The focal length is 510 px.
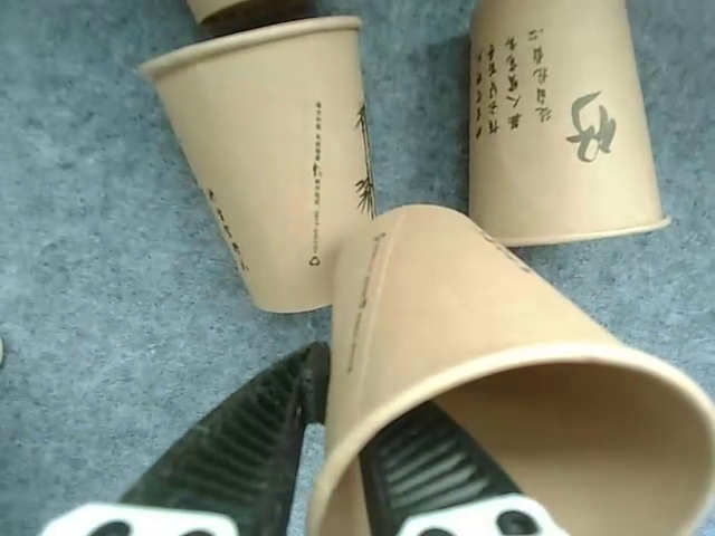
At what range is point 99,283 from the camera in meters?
0.228

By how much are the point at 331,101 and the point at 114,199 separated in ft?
0.392

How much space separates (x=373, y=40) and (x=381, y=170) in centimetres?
5.5

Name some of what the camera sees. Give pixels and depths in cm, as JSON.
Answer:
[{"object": "paper cup", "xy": [469, 324], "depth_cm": 8.6}]

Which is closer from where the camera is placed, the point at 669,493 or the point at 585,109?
the point at 669,493

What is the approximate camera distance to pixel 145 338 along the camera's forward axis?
0.235 metres

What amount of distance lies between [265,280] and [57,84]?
4.96 inches

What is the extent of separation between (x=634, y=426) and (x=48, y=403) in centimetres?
24.1

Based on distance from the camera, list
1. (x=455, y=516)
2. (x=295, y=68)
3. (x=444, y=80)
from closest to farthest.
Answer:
1. (x=455, y=516)
2. (x=295, y=68)
3. (x=444, y=80)

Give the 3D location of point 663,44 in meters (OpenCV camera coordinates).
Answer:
(0.144, -0.102, 0.236)

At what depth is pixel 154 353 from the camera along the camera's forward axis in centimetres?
23.7

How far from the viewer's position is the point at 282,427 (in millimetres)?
100

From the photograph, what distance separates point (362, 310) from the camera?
0.110 m

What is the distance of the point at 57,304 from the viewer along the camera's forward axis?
8.98 inches

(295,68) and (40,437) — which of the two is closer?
(295,68)

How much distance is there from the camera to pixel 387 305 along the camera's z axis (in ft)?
0.342

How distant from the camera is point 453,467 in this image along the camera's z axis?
0.088 m

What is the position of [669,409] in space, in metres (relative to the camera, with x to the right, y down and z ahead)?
(0.061, 0.028, 0.098)
